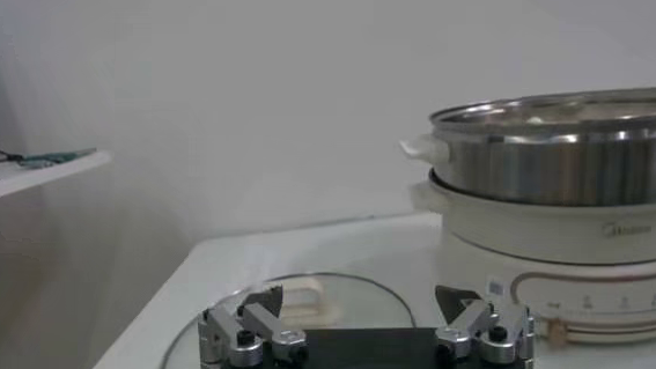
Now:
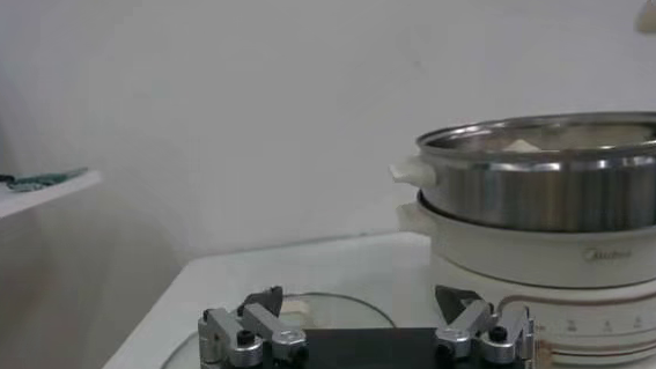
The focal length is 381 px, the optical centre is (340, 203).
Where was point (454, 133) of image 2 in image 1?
[467, 112]
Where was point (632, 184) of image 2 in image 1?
[653, 156]
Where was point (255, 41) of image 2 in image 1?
[263, 19]
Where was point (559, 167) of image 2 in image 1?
[576, 139]
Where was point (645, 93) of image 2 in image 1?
out of view
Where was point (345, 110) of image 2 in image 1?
[354, 90]
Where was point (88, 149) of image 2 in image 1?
[96, 131]
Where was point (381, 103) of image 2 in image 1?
[391, 83]
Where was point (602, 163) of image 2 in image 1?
[621, 134]
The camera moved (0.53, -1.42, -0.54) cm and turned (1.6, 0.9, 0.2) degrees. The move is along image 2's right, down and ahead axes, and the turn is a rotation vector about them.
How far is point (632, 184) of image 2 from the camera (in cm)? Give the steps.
Match in image 1: (653, 156)
Lens distortion: small
Corrected for the turn = (653, 156) rotated by (-1.6, -0.9, -0.2) degrees = (642, 166)
Parallax in y = 166 − 184 = -18 px
Pixels from centre = 166 − 203 = -37 px
Depth = (focal length × move down − pixels from centre × move ahead) ÷ parallax = (381 × (-1.42) − (-37) × (-0.54)) ÷ (-18) = (-541.02 − 19.98) ÷ (-18) = -561 ÷ (-18) = 31.2 cm
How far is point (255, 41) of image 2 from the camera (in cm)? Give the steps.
Match in image 1: (263, 19)
Lens distortion: small
Corrected for the turn = (263, 19) rotated by (-1.6, -0.9, -0.2) degrees = (257, 32)
Parallax in y = 32 − 41 = -9 px, too small to triangulate
Depth ≈ 68.1 cm
